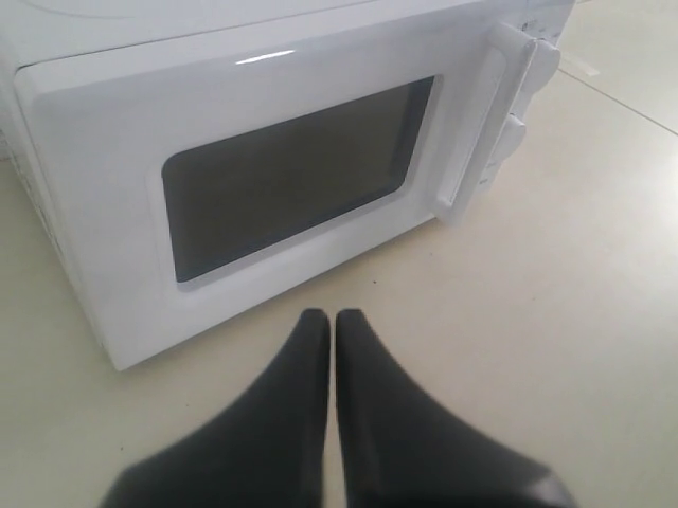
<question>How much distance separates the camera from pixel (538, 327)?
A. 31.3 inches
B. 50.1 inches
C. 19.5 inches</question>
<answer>C.</answer>
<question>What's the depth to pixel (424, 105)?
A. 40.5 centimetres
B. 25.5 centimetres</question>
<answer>A.</answer>
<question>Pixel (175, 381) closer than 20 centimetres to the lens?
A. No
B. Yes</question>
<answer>A.</answer>
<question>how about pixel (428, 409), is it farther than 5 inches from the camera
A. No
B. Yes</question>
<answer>A.</answer>
